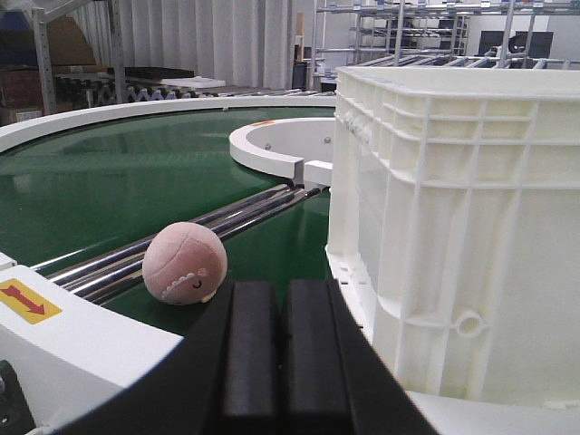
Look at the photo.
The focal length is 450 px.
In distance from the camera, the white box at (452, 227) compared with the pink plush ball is closer.
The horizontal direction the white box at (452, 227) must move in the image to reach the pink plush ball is left.
